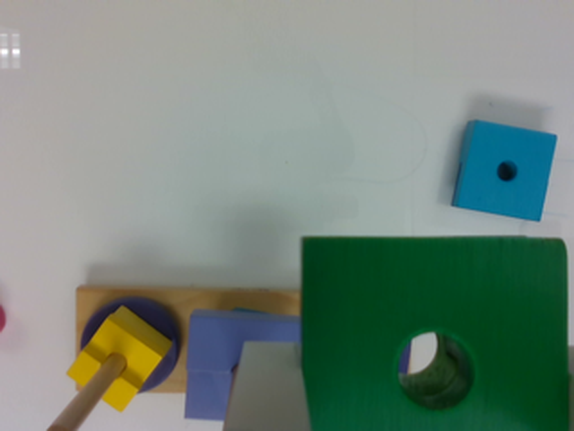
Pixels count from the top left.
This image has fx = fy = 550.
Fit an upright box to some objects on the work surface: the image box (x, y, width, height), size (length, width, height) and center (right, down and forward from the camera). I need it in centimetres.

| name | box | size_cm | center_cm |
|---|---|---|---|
| blue cube block | [452, 120, 104, 101] | [7.0, 7.0, 2.3] | [17.4, -3.6, 45.4] |

